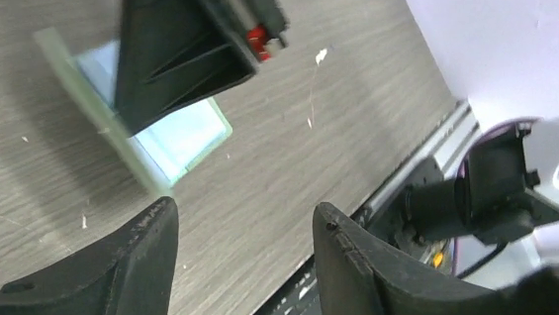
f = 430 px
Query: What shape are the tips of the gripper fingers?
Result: The tips of the gripper fingers are rounded.
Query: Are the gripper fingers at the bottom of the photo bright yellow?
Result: No, the gripper fingers at the bottom are black.
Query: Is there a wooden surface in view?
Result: Yes, a wooden surface with visible grain fills much of the view.
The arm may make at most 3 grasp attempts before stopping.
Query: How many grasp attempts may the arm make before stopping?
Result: 3 attempts
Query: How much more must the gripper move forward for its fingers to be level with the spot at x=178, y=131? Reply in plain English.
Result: The spot at x=178, y=131 is 0.121 m ahead.
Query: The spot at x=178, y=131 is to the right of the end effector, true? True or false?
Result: False.
